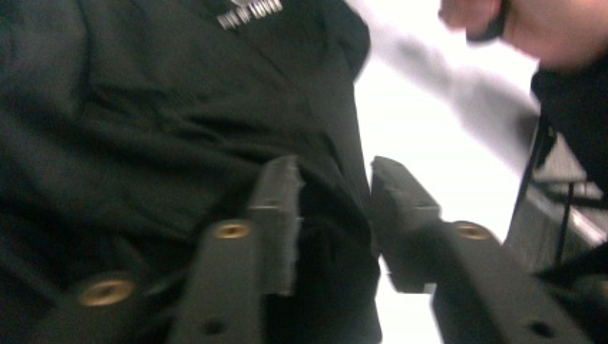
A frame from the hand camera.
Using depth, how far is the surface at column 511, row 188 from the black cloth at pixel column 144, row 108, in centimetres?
26.1

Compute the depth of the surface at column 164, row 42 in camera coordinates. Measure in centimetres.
19.3

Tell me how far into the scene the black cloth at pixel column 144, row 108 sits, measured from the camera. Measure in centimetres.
17.5

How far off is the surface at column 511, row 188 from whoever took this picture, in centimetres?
23.7

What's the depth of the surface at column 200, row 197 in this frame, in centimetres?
16.6

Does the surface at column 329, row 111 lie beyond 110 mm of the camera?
yep

